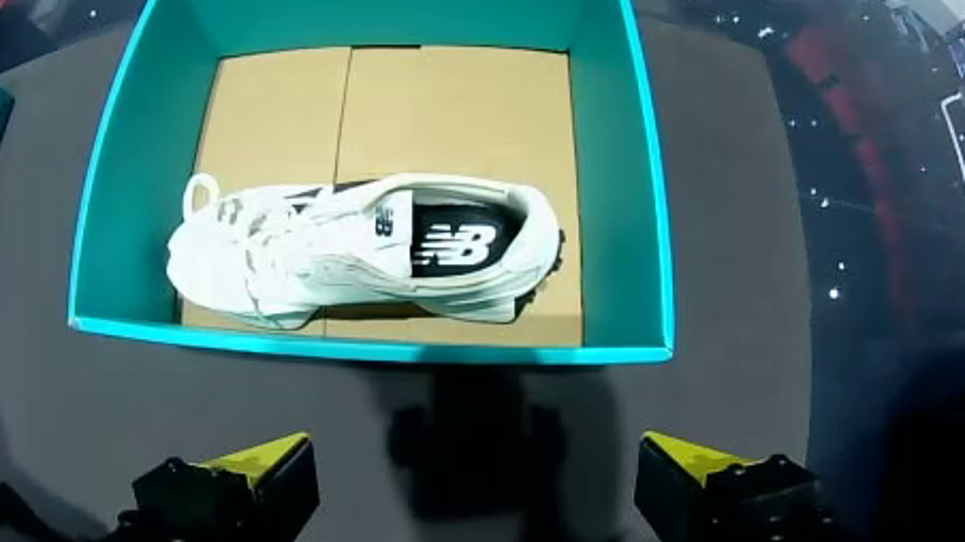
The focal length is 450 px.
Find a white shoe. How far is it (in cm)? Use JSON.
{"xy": [361, 248], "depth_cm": 25.6}
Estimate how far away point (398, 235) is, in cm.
25.5
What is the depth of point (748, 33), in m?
0.46
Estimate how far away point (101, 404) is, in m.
0.32
